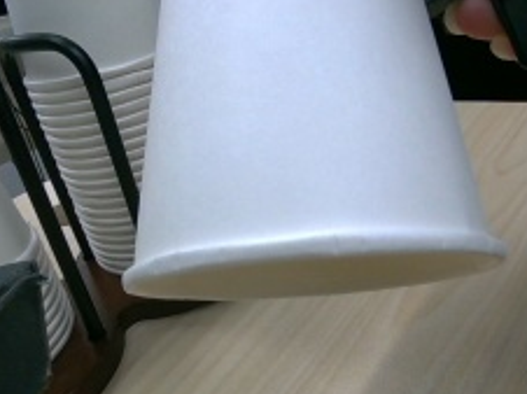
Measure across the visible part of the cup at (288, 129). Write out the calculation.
Actual size ≈ 6.0 cm
Endpoints: (148, 129), (458, 129)
Apparent size = 458 - 148 = 310 px
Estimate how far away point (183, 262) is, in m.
0.083
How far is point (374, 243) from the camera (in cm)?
7.7
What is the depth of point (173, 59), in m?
0.097
